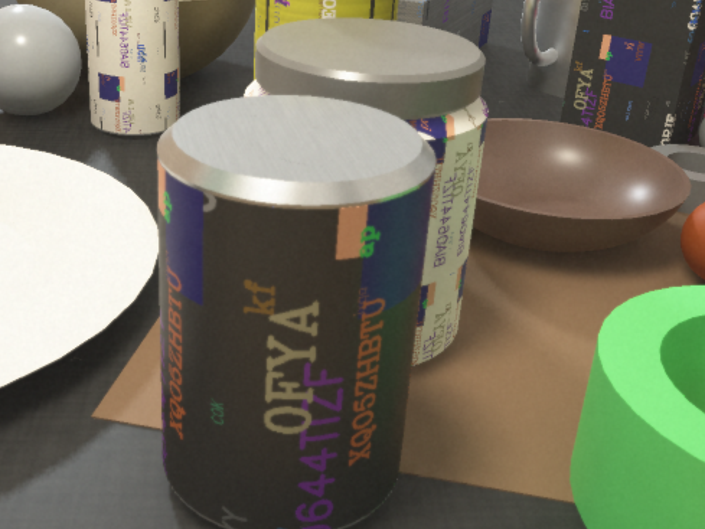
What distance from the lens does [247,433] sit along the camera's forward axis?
0.24 metres

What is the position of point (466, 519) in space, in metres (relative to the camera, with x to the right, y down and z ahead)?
(0.033, 0.075, 0.279)

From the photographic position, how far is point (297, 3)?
0.37 m

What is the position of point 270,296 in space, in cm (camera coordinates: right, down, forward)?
(-2.0, 0.8, 22.3)

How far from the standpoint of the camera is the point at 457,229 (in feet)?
1.06

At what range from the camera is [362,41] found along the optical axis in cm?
32.0

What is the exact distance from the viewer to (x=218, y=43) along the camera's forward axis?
613 mm

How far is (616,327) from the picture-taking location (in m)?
0.29

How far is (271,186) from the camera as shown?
213mm

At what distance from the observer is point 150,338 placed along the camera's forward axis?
13.75 inches

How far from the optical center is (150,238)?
38.7cm
